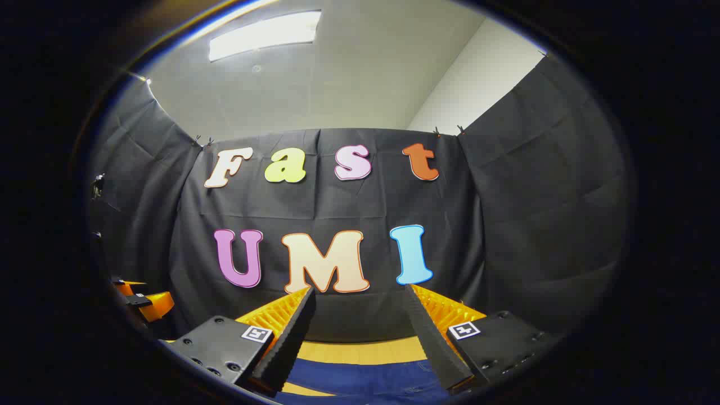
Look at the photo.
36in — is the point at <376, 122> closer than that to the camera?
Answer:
No.
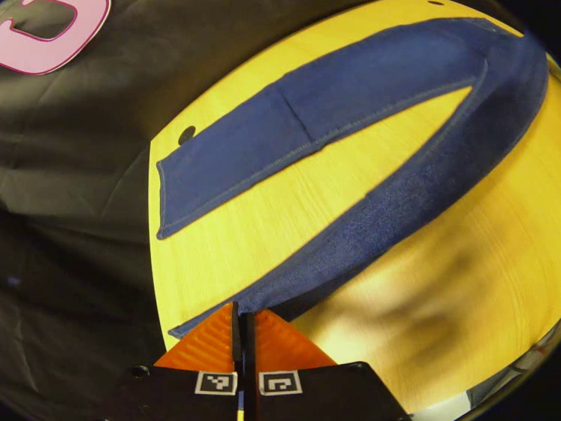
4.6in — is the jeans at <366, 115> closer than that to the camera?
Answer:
No.
